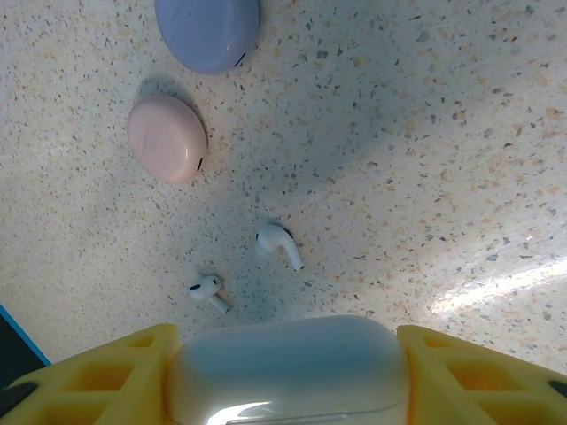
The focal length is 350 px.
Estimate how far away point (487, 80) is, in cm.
12.3
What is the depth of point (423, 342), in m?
0.08
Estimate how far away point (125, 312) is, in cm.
33.6
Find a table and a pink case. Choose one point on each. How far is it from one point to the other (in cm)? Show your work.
Table: pixel (443, 133), depth ≈ 13.7 cm
Pink case: pixel (166, 136), depth ≈ 18.2 cm
Offset across the image ≈ 12.5 cm
Depth offset = 18.2 - 13.7 = 4.5 cm
Distance = √(offset across the image² + depth offset²) = √(12.5² + 4.5²) = 13.3 cm
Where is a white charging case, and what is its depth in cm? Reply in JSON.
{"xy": [288, 376], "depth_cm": 7.5}
